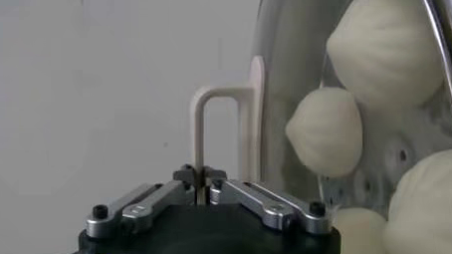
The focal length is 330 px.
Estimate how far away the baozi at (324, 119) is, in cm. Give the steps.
Physical size ≈ 7.2 cm
Edges: (324, 88), (324, 174)
Size in pixels = 174 - 88 = 86 px
Distance from the camera = focal length × physical size / size in pixels = 330 × 7.2 / 86 = 27.6 cm
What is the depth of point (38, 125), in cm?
52.9
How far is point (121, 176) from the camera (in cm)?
54.2
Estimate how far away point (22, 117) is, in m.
0.527
